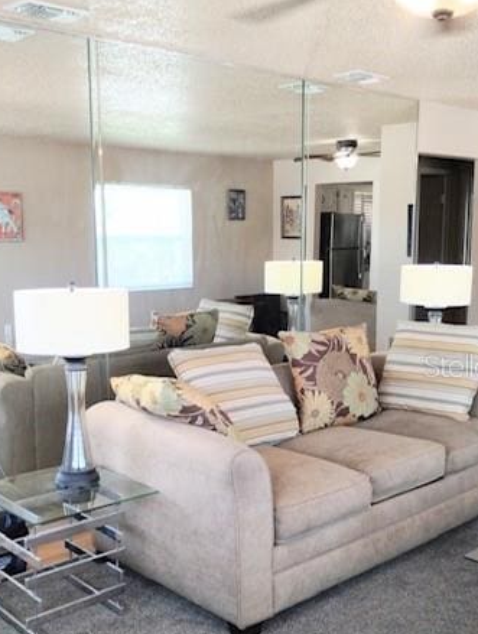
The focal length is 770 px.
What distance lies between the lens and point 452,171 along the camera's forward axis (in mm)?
6644

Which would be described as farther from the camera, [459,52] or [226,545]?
[459,52]

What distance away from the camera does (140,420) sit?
3010mm

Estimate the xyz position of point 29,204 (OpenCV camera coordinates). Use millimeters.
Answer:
(-1138, -610, 4205)

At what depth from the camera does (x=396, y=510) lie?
125 inches

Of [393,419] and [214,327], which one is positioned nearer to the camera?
[393,419]

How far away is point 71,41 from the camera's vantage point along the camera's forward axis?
153 inches

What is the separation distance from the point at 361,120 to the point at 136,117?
193cm

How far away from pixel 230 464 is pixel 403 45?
2.58 m

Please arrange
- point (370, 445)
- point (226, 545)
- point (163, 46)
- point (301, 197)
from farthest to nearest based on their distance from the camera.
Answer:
point (301, 197) > point (163, 46) > point (370, 445) > point (226, 545)

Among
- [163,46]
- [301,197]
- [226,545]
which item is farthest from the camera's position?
[301,197]

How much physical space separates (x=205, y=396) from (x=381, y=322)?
340 cm

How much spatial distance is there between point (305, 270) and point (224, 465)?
3149 millimetres

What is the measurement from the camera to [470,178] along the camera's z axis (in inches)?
262

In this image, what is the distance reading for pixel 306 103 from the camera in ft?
17.6

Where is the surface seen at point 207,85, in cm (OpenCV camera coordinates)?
(-19, -137, 468)

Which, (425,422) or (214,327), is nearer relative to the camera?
(425,422)

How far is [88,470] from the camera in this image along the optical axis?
2927mm

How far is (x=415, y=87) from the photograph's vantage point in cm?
535

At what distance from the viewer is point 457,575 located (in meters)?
3.17

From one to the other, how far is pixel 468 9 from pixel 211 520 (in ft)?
6.02

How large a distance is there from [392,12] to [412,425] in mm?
1885

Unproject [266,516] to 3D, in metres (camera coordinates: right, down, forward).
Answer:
(0.09, 0.68, 2.62)
